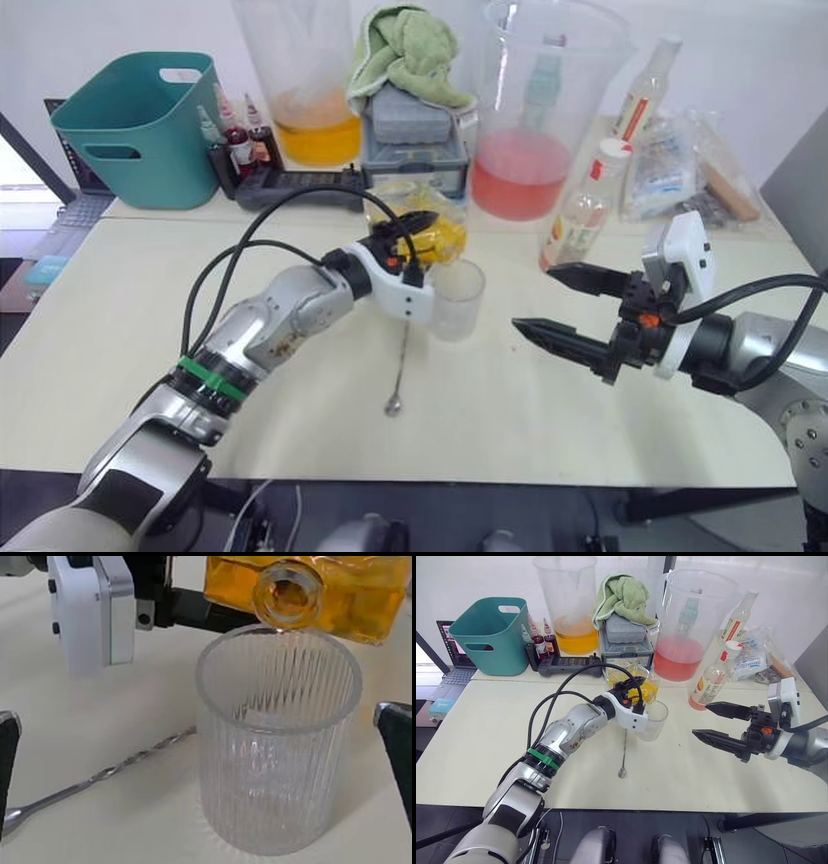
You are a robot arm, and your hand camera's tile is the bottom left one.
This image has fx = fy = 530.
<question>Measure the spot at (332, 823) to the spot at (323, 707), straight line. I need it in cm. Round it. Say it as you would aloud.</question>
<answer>seven centimetres</answer>
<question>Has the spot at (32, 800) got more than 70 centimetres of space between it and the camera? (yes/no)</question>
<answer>no</answer>
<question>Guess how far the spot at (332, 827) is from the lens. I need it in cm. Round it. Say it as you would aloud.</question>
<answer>twenty-eight centimetres</answer>
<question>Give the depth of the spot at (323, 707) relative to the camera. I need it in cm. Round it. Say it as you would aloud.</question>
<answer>twenty-four centimetres</answer>
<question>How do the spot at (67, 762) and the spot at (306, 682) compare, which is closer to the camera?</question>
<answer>the spot at (306, 682)</answer>
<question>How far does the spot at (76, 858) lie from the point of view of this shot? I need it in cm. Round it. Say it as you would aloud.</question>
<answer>twenty-six centimetres</answer>
